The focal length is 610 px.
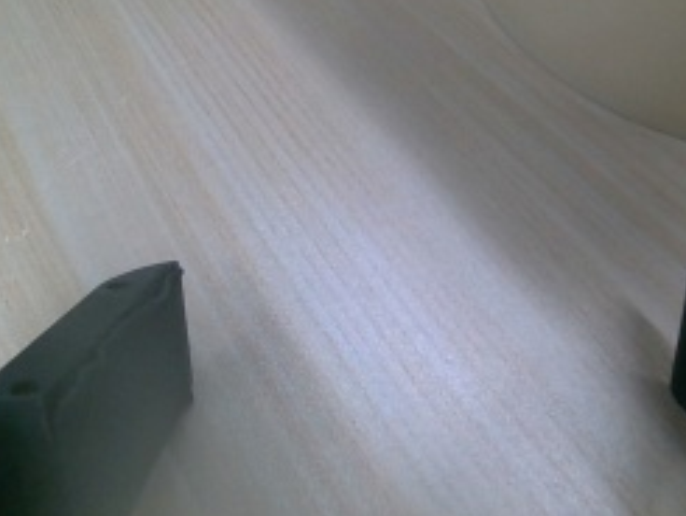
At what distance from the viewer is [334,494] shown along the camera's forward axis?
0.309ft

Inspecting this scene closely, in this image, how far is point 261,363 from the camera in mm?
105

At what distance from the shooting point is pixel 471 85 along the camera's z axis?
13.4 cm

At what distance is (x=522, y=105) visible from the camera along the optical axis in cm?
13.0

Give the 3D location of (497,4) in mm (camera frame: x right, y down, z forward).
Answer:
(36, -60, 141)

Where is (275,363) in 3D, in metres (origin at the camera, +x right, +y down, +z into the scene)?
(-0.011, 0.018, 0.105)

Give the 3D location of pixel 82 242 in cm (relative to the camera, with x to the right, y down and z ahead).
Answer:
(-5.0, -0.3, 11.9)

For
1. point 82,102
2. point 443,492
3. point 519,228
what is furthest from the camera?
point 82,102

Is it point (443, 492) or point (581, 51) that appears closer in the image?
point (443, 492)

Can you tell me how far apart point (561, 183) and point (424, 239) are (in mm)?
31

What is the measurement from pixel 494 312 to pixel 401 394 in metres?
0.022

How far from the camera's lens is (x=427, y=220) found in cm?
11.7

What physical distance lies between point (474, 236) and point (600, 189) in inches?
1.12

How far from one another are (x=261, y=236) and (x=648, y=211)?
0.247ft

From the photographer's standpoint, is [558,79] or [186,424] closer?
[186,424]

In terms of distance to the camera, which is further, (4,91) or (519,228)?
(4,91)

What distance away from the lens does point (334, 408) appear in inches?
3.97

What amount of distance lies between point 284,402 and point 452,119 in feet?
0.226

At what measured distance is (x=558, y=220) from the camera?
11.6cm

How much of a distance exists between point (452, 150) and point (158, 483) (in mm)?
83

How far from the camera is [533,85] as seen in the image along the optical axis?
133 millimetres

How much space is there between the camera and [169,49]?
0.144 m

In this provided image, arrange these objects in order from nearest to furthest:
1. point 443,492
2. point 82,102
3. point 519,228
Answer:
point 443,492, point 519,228, point 82,102
